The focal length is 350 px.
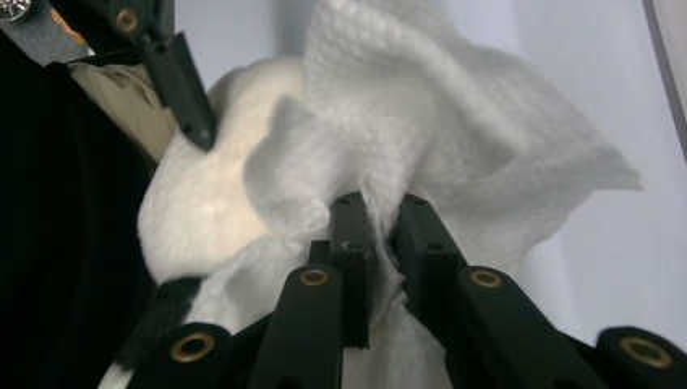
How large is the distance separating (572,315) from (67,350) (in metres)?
0.361

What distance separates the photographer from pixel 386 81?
4.24 inches

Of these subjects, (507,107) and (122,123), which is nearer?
(507,107)

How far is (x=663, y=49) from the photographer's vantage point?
0.229 m

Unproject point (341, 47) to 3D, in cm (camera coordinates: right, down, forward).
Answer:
(-0.1, -4.1, 9.9)

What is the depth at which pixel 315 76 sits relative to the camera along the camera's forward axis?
112 mm

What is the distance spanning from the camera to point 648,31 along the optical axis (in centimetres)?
23.3

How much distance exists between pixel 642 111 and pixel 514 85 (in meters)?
0.185

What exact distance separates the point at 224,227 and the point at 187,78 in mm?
56

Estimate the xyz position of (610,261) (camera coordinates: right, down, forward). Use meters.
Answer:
(0.157, 0.039, 0.205)

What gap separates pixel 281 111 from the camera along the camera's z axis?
113 mm

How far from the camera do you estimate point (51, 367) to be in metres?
0.269

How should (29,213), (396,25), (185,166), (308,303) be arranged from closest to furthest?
(308,303) < (396,25) < (185,166) < (29,213)

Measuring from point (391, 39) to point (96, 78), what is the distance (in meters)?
0.370

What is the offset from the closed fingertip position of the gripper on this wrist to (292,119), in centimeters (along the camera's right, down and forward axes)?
(-2.5, -3.1, 0.1)

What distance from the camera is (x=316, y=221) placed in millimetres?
98

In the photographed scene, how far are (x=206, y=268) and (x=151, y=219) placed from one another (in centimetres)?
4.9

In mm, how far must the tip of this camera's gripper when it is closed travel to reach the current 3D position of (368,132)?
27

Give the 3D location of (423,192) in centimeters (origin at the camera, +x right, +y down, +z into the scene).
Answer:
(2.8, -0.1, 12.5)

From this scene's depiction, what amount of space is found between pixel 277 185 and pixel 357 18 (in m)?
0.050

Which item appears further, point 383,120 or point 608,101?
point 608,101

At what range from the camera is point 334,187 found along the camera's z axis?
109 mm

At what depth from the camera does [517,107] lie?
3.94 inches

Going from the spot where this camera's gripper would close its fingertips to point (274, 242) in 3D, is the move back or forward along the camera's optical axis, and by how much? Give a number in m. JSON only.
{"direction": "back", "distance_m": 0.019}

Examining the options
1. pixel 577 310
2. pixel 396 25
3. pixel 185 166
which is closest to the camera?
pixel 396 25

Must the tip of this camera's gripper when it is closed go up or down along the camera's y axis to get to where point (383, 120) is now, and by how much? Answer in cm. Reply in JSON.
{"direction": "up", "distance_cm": 3.0}

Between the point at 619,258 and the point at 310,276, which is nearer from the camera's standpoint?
the point at 310,276
